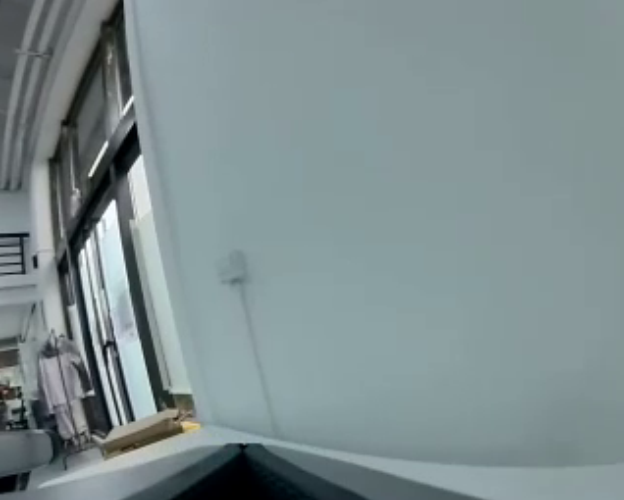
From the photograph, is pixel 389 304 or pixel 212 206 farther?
pixel 212 206

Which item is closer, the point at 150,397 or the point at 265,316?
the point at 265,316

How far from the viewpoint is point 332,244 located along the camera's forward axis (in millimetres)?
700

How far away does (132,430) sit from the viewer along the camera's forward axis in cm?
81.3

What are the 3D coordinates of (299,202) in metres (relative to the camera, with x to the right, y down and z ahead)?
(-0.030, -0.119, 0.754)

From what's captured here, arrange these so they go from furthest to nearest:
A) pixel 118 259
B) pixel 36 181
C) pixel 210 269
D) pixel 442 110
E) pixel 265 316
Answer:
pixel 36 181 → pixel 118 259 → pixel 210 269 → pixel 265 316 → pixel 442 110

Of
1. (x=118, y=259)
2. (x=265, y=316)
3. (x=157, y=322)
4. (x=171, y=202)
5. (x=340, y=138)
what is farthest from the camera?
(x=118, y=259)

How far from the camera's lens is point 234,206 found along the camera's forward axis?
879 millimetres

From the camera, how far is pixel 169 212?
1.083 meters

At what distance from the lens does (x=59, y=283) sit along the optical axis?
133.50 inches

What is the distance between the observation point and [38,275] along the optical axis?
10.498 feet

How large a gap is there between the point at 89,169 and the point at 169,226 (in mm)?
2836

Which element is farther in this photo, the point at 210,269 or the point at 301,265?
the point at 210,269

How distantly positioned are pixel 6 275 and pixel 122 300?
3.807 m

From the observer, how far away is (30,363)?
9.653 feet

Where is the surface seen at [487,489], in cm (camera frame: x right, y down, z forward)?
(27.4, 32.2, 32.6)

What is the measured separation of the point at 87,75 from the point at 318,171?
445.5 centimetres

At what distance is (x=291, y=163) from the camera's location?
0.768m

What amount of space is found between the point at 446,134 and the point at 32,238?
557.1 cm

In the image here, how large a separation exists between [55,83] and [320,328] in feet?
15.903

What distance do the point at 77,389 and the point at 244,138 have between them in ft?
11.387

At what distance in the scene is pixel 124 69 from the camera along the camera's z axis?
7.779ft

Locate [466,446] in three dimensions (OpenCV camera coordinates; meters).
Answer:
(0.330, 0.372, 0.503)
